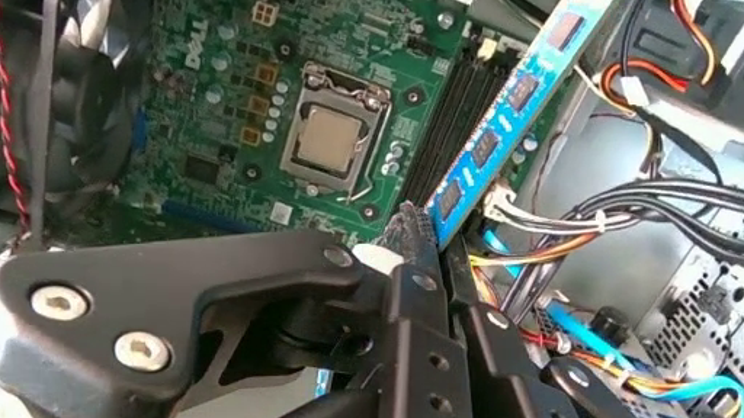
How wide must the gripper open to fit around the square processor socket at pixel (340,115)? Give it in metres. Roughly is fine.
About 0.05 m.

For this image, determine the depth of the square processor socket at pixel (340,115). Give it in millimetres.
Its depth is about 323 mm.

